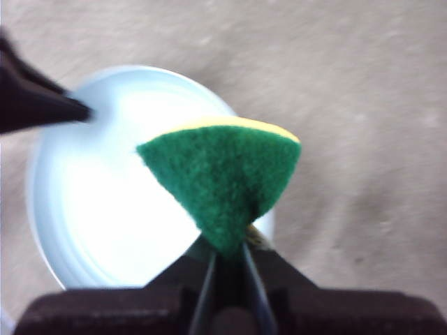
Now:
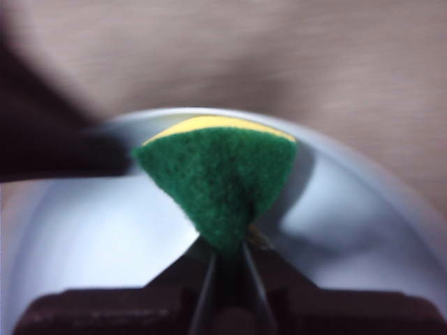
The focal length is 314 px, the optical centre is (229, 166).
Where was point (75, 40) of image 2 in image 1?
hidden
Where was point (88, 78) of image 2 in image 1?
hidden
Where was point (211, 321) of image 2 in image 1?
on the gripper
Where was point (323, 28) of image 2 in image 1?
[236, 64]
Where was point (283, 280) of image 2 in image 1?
on the gripper
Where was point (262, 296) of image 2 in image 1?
on the gripper
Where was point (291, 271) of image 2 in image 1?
on the gripper
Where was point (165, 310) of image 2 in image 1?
on the gripper
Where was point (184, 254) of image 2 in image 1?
on the gripper
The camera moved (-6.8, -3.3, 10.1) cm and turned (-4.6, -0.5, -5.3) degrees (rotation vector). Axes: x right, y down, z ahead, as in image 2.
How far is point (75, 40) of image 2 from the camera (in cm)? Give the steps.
In image 1: hidden, so can't triangulate
Depth: about 37.2 cm
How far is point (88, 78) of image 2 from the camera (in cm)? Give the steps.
In image 1: hidden, so can't triangulate
Depth: about 34.8 cm
